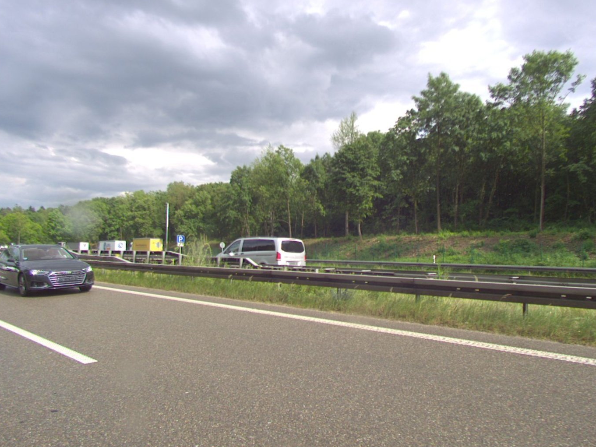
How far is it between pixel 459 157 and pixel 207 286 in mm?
44160

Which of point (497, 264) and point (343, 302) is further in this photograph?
point (497, 264)

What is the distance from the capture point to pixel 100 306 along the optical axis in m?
10.4

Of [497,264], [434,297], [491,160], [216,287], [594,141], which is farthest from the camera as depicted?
[491,160]

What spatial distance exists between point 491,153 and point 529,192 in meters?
13.6

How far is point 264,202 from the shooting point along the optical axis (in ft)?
235

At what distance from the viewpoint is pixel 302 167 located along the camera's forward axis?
6112 centimetres

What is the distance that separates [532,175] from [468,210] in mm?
9353

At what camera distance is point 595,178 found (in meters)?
45.0

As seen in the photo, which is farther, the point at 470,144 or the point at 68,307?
the point at 470,144

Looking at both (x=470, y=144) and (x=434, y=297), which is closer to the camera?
(x=434, y=297)

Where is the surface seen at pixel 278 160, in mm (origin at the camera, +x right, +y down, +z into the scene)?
(-2587, -8472, 61033)

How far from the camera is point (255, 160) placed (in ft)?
237

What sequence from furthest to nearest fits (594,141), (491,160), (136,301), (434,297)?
(491,160) → (594,141) → (136,301) → (434,297)

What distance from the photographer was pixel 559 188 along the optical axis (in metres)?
46.8

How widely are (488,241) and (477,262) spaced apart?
170 inches

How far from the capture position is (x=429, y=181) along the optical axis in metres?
60.8

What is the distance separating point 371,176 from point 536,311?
41573mm

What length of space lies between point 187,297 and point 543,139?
1719 inches

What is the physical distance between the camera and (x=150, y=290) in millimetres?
14014

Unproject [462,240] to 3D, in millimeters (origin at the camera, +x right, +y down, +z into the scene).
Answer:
(15003, 1454, 39080)

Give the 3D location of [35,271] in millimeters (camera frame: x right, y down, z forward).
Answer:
(-7755, 1398, 13282)

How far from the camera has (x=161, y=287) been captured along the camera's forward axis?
1385 cm
